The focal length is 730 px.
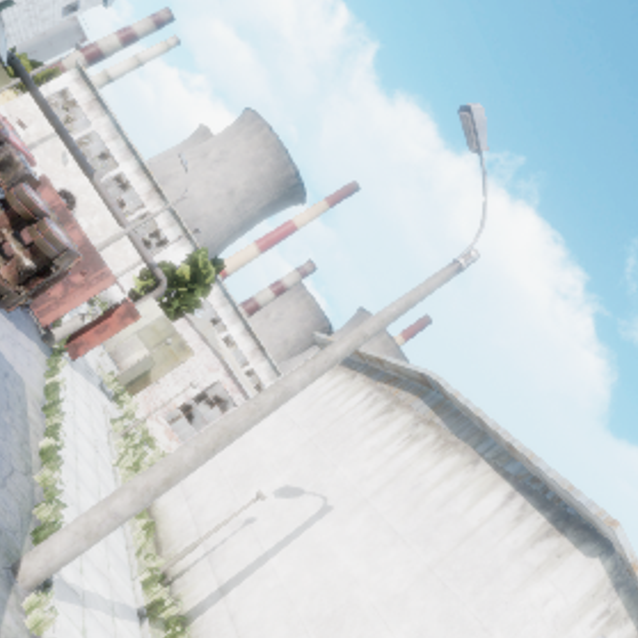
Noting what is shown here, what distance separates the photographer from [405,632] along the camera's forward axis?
14.2 m

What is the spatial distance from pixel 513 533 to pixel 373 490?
4.65 m

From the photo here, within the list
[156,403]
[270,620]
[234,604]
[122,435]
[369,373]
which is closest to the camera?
[270,620]

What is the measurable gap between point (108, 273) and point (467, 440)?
55.3ft

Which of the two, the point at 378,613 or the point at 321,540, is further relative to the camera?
the point at 321,540

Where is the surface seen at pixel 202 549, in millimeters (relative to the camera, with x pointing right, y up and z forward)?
(-2990, -6147, 20667)

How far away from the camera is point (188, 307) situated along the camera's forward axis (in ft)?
172

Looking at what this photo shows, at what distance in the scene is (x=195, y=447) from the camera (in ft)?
39.7

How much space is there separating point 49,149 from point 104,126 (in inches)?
193

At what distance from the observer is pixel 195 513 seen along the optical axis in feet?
74.2

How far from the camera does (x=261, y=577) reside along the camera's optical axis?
18.1 meters

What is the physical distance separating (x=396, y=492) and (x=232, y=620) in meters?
4.66

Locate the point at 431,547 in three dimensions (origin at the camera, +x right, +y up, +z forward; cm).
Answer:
(246, -480, 1570)

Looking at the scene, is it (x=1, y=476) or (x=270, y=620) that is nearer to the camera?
(x=1, y=476)

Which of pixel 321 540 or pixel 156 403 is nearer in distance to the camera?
pixel 321 540

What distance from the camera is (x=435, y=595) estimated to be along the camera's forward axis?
14495mm

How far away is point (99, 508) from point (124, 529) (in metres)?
8.56

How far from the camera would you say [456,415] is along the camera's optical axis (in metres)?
19.4

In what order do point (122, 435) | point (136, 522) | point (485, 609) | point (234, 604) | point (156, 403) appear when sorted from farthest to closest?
point (156, 403)
point (122, 435)
point (136, 522)
point (234, 604)
point (485, 609)

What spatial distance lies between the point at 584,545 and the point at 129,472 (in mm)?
14665

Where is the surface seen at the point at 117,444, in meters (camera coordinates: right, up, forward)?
(-6.99, -4.39, 27.47)

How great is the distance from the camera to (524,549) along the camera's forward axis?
14155mm

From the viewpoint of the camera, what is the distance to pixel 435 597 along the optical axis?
47.4 ft
